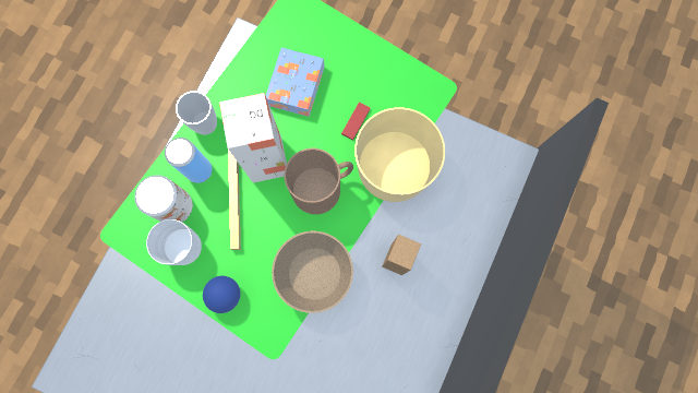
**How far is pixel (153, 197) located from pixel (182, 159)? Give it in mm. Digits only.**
85

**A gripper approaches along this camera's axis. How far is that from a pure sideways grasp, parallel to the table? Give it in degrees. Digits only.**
78

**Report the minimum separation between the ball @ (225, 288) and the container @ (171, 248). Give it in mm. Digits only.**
52

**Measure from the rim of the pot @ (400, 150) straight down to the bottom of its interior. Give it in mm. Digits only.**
107

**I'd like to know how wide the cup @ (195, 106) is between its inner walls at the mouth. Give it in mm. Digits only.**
60

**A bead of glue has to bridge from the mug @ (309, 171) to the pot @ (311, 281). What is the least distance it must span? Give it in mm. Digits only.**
42

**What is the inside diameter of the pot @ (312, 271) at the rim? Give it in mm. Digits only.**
138

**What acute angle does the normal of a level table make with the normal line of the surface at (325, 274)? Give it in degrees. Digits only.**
0

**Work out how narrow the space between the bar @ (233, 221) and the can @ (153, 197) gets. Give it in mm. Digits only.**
74

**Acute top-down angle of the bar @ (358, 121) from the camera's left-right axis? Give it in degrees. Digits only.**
62

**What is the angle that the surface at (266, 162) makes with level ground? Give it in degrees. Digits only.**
90

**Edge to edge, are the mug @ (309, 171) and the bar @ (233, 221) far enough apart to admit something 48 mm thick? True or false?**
True.

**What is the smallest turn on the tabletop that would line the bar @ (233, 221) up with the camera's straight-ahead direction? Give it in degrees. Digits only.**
5

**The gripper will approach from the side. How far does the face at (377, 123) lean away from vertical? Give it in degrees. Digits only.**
4

